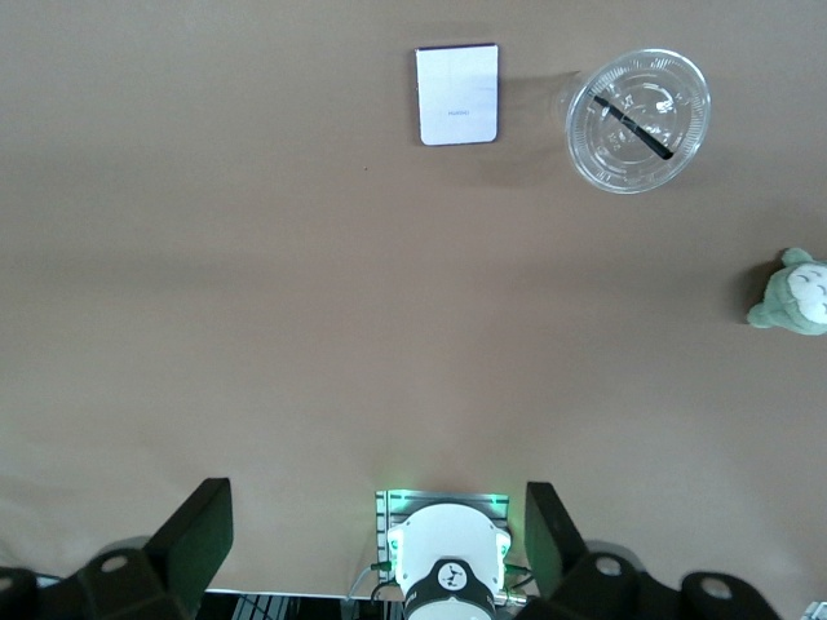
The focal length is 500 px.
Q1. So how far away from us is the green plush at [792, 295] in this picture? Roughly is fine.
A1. Approximately 51 centimetres.

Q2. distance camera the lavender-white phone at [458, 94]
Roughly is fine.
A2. It's about 47 centimetres away.

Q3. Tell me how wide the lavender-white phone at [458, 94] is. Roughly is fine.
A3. About 8 centimetres.

